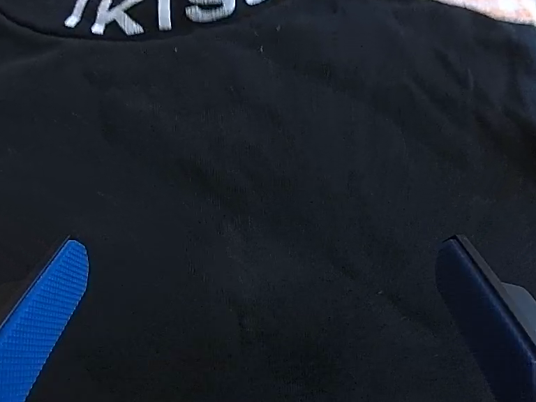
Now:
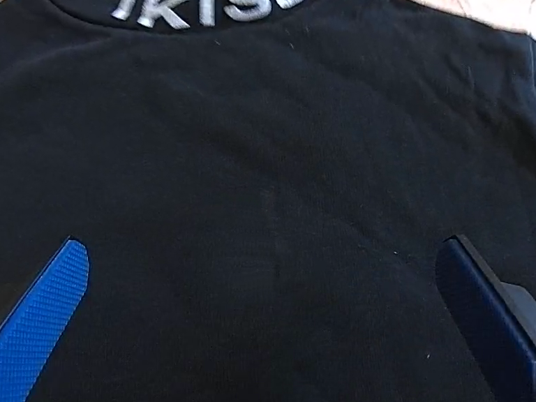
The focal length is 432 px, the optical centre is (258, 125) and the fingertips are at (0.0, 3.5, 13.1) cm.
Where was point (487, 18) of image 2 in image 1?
[489, 7]
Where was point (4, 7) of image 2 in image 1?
out of view
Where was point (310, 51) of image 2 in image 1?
[283, 53]
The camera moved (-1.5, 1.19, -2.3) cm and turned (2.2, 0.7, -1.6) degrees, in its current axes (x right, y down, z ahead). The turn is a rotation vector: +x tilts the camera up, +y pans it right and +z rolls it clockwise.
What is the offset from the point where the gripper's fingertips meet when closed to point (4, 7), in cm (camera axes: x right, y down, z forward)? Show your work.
Match in image 1: out of view, so can't triangulate
Estimated depth ≈ 18.7 cm
Right of the camera ≈ -13.0 cm
Down from the camera ≈ -6.0 cm
Offset = (right, down, depth) - fingertips = (-13.0, -6.0, 18.7) - (0.0, 3.5, 13.1) = (-13.0, -9.5, 5.6) cm
Would closing now pinch that exact spot? no
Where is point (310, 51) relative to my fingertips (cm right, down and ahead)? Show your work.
Match in image 1: (283, 53)
Lens distortion: small
Without the rotation = (283, 53) rotated by (-2.2, -0.7, 1.6) degrees = (279, 71)
Disparity in x = 279 - 310 = -31 px
Pixels from centre = 279 - 258 = 21 px
Depth = (focal length * move right - pixels from centre * move ahead) / disparity = (432 * (-1.5) - 21 * (-2.3)) / (-31) = (-648 - (-48.3)) / (-31) = -599.7 / (-31) = 19.3 cm
Right of the camera = (x - centre x) * depth / focal length = (310 - 258) * 19.3 / 432 = 2.3 cm
Down from the camera = (y - centre y) * depth / focal length = (51 - 125) * 19.3 / 432 = -3.3 cm
Offset = (right, down, depth) - fingertips = (2.3, -3.3, 19.3) - (0.0, 3.5, 13.1) = (2.3, -6.8, 6.2) cm
Would closing now pinch that exact spot? no
